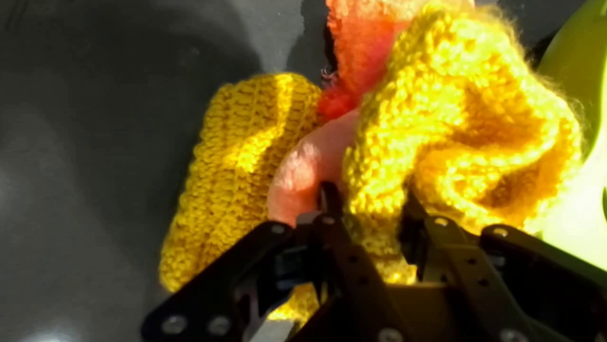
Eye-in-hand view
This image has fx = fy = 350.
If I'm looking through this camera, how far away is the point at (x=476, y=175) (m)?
Approx. 0.132 m.
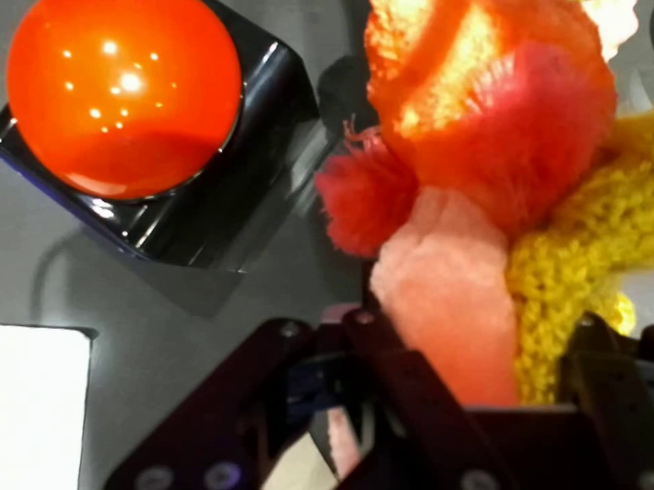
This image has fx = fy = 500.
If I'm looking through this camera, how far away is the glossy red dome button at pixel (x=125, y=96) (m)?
Approx. 0.184 m.
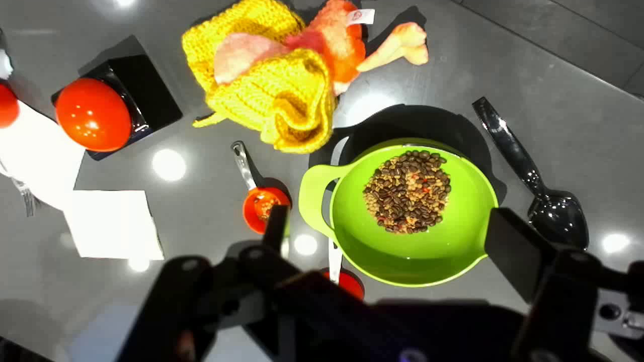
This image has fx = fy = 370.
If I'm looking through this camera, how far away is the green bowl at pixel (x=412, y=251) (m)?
Approx. 0.506 m.
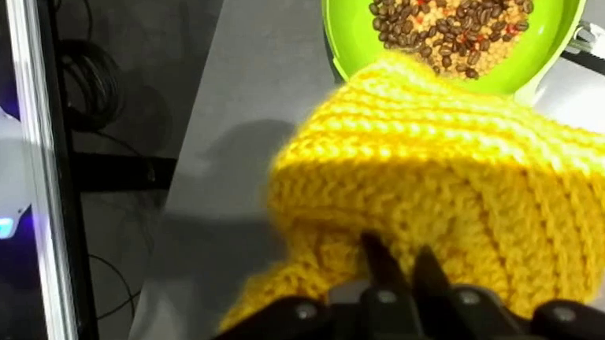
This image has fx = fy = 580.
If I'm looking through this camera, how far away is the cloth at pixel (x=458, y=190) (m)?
Approx. 0.169 m.
